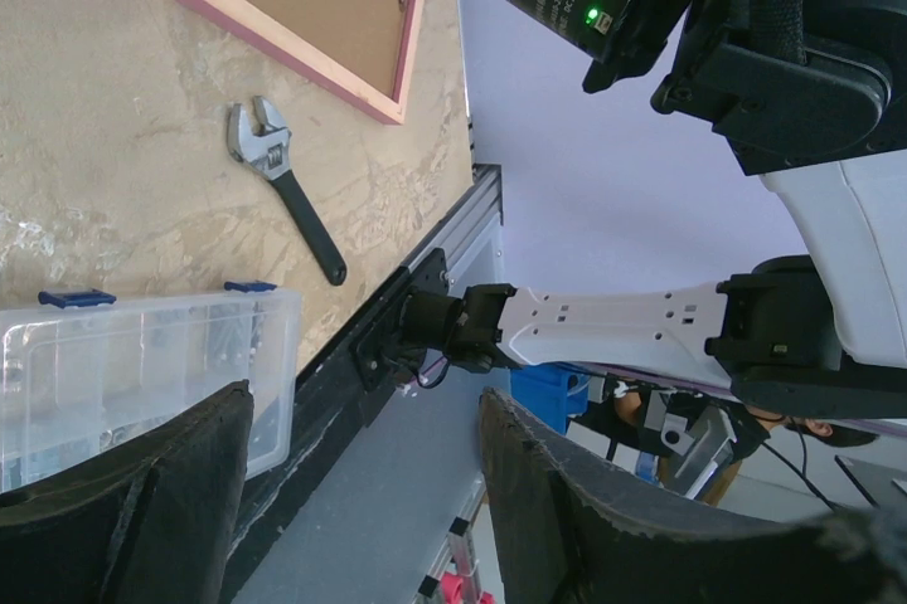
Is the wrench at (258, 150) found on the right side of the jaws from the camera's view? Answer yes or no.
No
